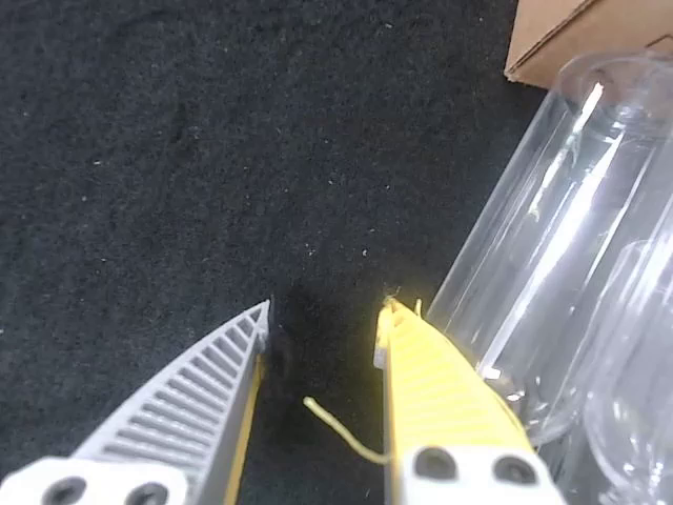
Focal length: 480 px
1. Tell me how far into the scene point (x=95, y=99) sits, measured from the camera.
about 14.9 cm
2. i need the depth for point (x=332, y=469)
about 15.3 cm
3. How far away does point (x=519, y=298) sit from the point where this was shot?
about 15.3 cm
